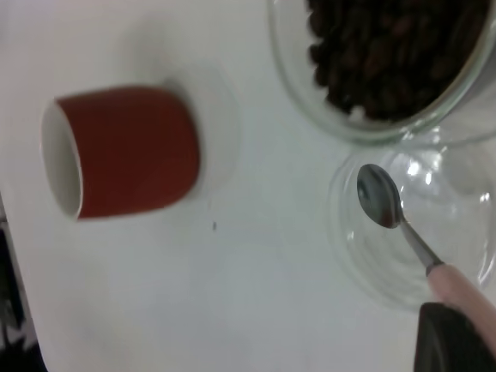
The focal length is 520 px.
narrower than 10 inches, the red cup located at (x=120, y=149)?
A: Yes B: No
A
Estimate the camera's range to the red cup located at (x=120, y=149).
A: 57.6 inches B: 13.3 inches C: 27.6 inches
B
